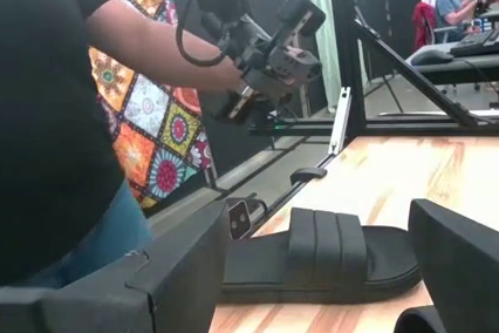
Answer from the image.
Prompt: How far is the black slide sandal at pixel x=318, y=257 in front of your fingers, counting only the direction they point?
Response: Estimated 0.207 m.

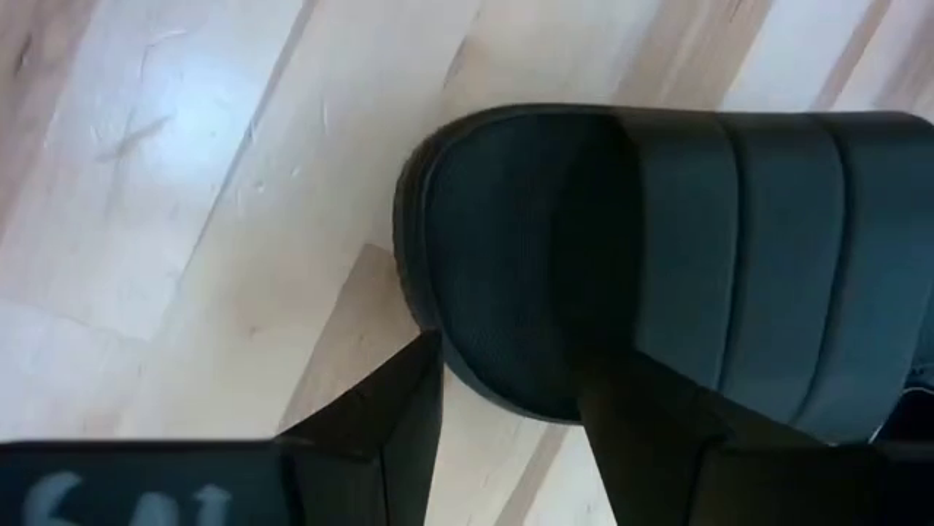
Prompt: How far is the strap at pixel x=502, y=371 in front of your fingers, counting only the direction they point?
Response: Estimated 0.022 m.

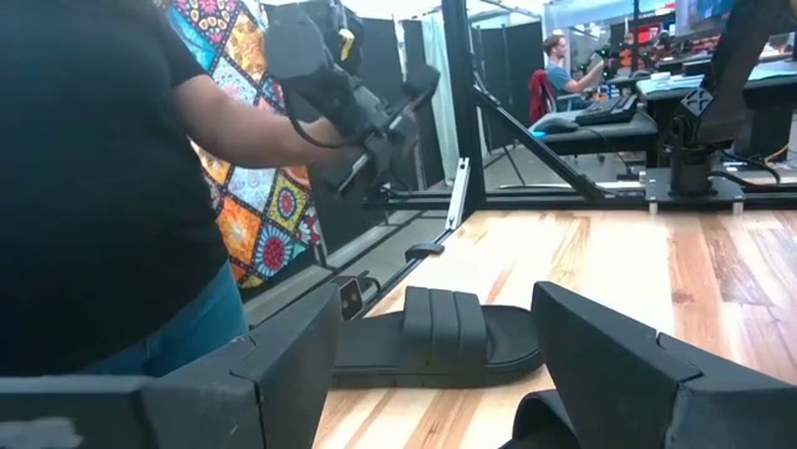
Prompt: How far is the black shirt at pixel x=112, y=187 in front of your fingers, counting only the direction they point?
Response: Estimated 0.296 m.

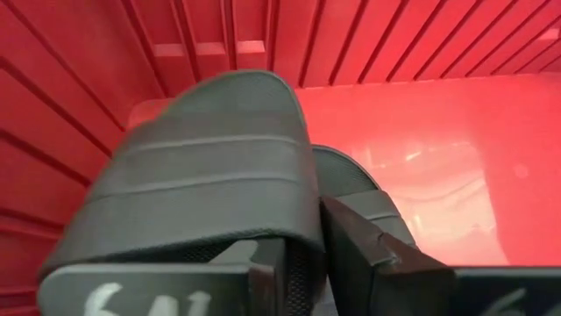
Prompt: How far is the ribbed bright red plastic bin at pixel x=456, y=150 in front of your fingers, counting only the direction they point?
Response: Estimated 0.176 m.

